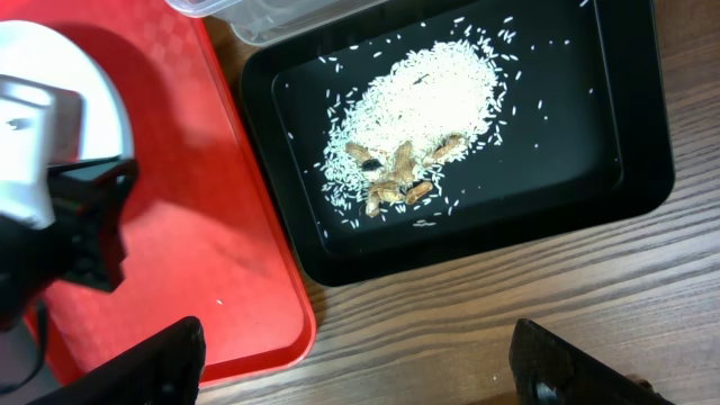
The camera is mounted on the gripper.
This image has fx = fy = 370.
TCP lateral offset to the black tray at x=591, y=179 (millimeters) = right by 182
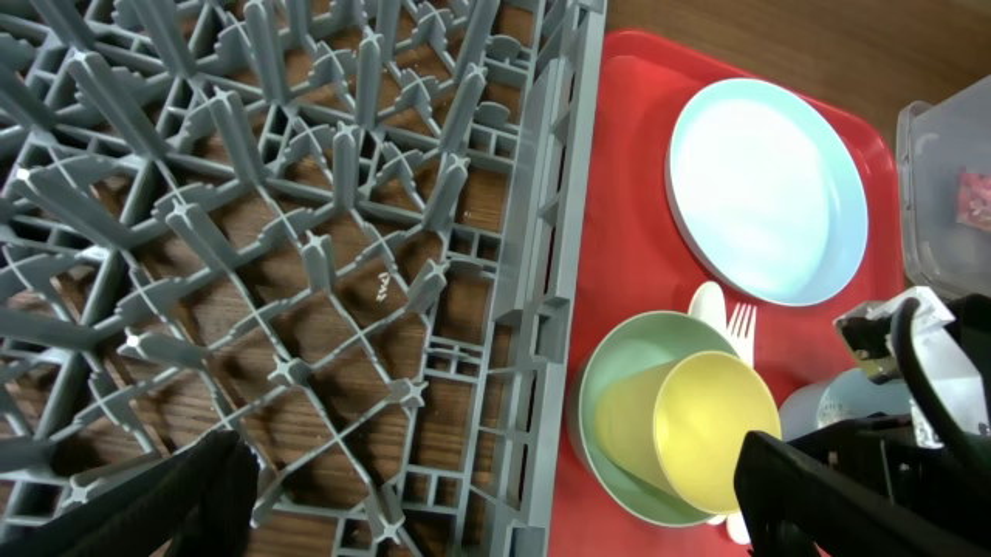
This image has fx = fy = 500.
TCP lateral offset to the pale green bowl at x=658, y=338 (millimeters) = right by 101
